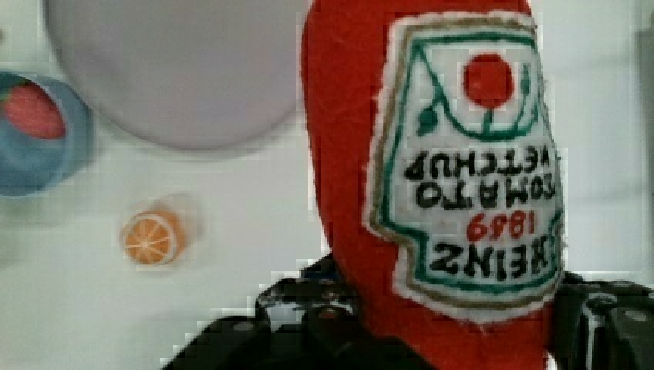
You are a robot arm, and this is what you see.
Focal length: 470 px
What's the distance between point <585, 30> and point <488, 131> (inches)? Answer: 14.2 inches
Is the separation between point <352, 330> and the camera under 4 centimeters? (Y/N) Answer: N
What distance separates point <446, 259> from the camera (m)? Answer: 0.122 meters
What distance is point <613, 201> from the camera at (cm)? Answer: 40.1 centimeters
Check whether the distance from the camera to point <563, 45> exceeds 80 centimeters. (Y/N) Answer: N
